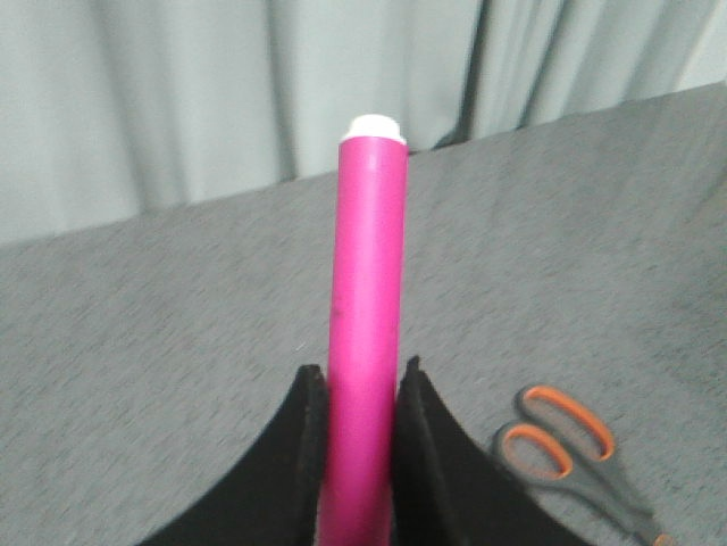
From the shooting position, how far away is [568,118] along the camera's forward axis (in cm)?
75.5

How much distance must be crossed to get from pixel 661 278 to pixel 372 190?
0.50m

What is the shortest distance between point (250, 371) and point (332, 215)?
0.637 ft

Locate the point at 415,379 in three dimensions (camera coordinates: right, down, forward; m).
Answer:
(0.010, 0.024, 0.106)

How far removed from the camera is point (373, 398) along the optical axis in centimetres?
10.4

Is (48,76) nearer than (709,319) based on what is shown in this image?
Yes

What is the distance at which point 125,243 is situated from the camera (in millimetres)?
478

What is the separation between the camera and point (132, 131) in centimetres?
47.2

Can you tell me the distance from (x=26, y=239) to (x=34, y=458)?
0.21 meters

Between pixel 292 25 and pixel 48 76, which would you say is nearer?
pixel 48 76

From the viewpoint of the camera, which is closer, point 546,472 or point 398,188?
point 398,188

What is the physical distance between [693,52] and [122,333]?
84.0 centimetres

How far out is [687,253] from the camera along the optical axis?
22.12 inches

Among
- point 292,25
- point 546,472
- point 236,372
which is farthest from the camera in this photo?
point 292,25

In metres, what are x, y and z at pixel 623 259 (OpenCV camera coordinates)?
(0.249, 0.009, 0.543)

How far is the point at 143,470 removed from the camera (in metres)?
0.34

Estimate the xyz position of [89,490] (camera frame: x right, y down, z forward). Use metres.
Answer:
(-0.157, 0.137, 0.323)

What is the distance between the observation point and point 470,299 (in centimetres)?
47.7

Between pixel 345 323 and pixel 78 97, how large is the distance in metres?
0.39

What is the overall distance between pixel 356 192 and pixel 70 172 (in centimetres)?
40.8

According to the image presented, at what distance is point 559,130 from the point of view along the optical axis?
72.8 centimetres

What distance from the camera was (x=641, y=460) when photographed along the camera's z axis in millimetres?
380

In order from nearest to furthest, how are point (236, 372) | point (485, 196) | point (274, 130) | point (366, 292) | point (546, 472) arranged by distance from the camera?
point (366, 292) → point (546, 472) → point (236, 372) → point (274, 130) → point (485, 196)
